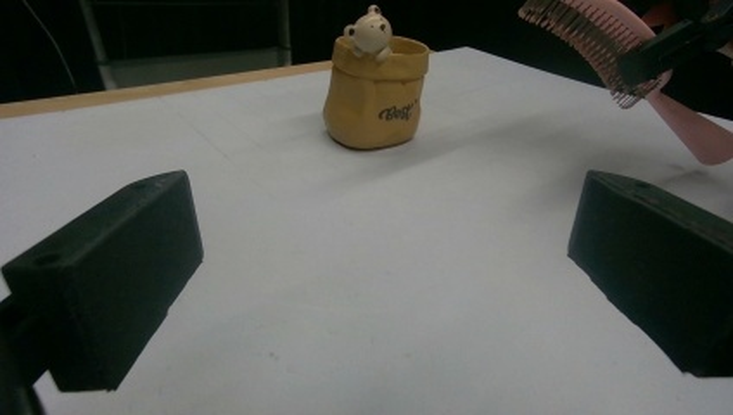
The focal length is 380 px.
the hairbrush at <597, 30> distance from viewpoint (meters): 0.24
3D dist the point at <479, 293> to the point at <310, 121> (meters): 0.23
estimated 3D distance, the point at <168, 40> to the hairbrush at <597, 30> (meters): 1.67
